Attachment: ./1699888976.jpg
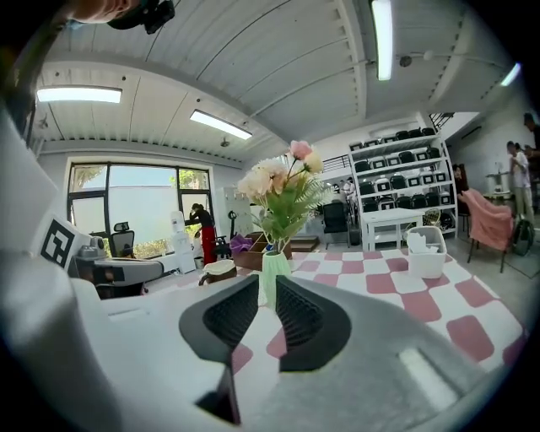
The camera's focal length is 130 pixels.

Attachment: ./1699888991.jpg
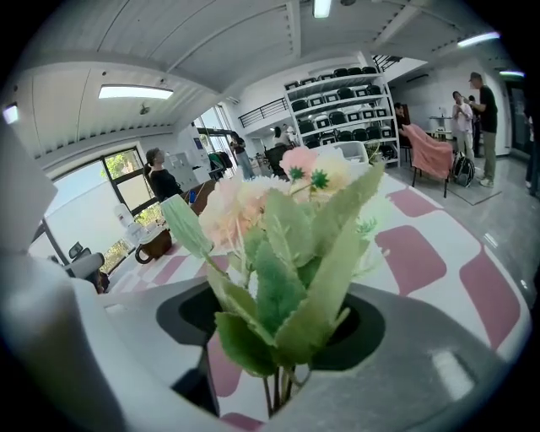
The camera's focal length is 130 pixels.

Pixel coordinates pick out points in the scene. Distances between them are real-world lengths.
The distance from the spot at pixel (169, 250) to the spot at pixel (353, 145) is 59cm.
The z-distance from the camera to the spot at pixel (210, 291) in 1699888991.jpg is 7cm.
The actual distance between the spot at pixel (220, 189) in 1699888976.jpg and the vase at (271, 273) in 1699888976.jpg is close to 333cm.
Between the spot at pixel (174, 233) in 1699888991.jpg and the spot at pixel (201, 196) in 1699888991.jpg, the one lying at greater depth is the spot at pixel (201, 196) in 1699888991.jpg.
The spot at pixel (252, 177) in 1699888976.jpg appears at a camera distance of 21cm.
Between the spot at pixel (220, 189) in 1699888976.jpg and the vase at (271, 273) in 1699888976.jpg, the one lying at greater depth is the spot at pixel (220, 189) in 1699888976.jpg.
